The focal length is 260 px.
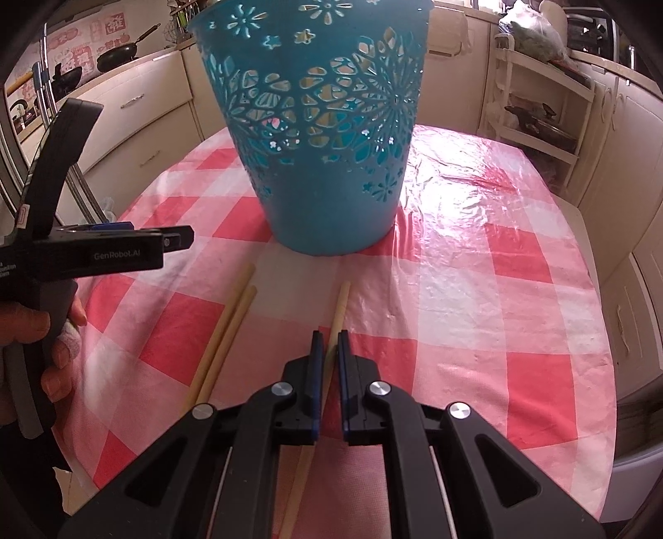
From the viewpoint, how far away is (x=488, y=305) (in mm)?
134

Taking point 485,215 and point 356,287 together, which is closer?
point 356,287

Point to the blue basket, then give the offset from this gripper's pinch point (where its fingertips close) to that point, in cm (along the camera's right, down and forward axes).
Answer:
(323, 166), offset (-0.5, -8.9, -1.7)

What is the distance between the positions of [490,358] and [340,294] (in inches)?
3.72

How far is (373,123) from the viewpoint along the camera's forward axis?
9.9 centimetres

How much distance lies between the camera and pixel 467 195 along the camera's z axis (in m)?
0.203

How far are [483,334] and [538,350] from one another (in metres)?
0.040

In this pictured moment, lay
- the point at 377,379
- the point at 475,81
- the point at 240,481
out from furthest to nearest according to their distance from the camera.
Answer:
1. the point at 475,81
2. the point at 377,379
3. the point at 240,481

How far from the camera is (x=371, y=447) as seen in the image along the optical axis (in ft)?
0.310

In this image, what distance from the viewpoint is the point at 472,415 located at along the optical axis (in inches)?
2.39

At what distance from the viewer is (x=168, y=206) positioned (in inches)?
9.11

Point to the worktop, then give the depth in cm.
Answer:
(477, 290), 14.1 cm

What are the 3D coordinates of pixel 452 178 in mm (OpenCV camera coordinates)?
(121, -99, 220)

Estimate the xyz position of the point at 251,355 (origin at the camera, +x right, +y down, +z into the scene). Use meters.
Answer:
(-0.043, 0.042, 0.129)

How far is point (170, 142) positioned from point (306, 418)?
148.4 cm

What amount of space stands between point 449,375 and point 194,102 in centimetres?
161.2

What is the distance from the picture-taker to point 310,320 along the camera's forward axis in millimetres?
140

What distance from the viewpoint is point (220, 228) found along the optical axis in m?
0.199

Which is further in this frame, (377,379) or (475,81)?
(475,81)
